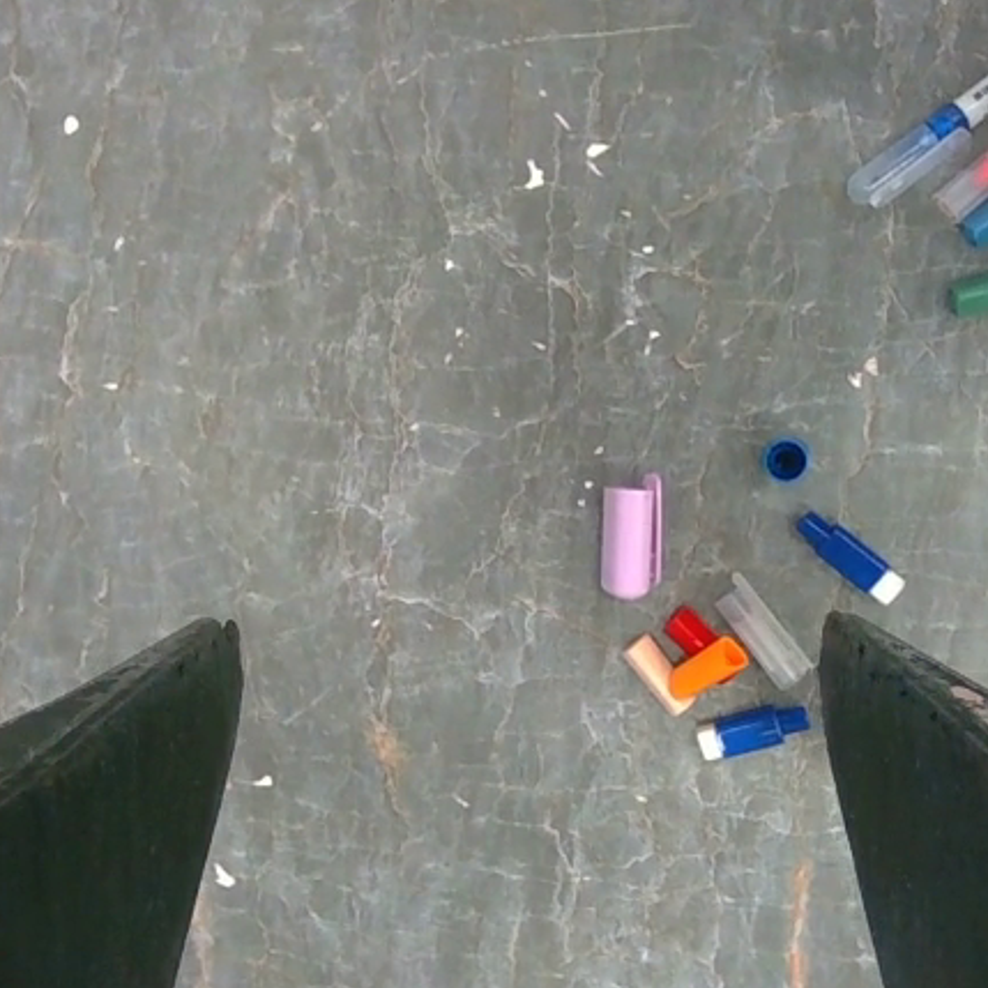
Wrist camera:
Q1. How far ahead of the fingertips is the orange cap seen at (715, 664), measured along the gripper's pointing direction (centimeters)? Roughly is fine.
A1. 10

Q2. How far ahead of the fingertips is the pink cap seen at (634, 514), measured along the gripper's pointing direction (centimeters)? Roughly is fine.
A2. 14

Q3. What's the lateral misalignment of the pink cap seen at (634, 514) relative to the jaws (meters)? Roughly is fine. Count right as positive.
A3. 0.04

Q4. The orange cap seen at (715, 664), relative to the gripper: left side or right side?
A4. right

